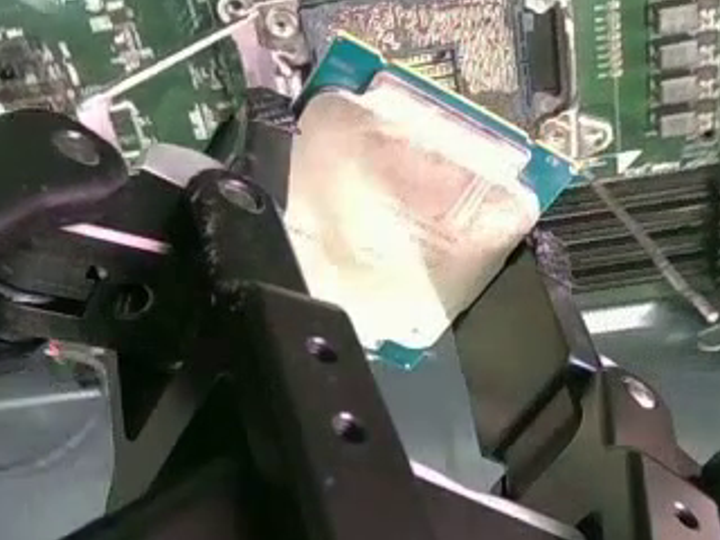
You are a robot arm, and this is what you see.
Comparing the spot at pixel 228,509 and the cpu at pixel 406,208, the smaller distance from the camera belongs to the spot at pixel 228,509.
The distance from the camera to the spot at pixel 70,77 comes out to 25.4 centimeters.
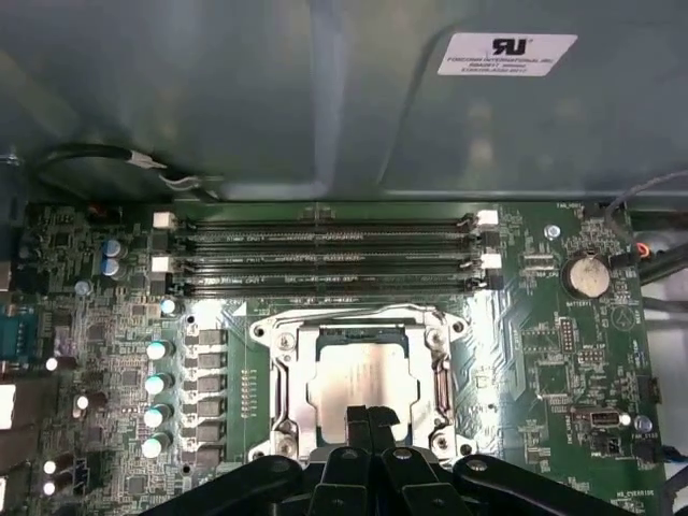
Comparing the cpu cover at pixel 366,321 and the spot at pixel 397,479, the smaller distance from the camera belongs to the spot at pixel 397,479.
The distance from the camera to the spot at pixel 595,199 comes out to 21.6 centimeters.
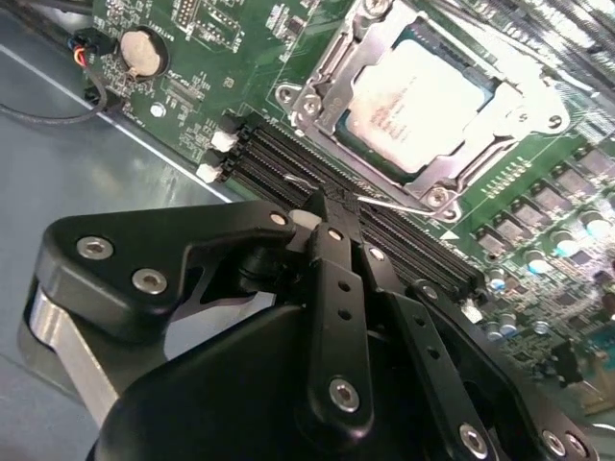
Comparing the cpu cover at pixel 322,81 and the spot at pixel 431,268, the smaller distance from the camera belongs to the cpu cover at pixel 322,81.
The distance from the camera to the coin battery at pixel 142,53 comes out to 17.2 centimeters.
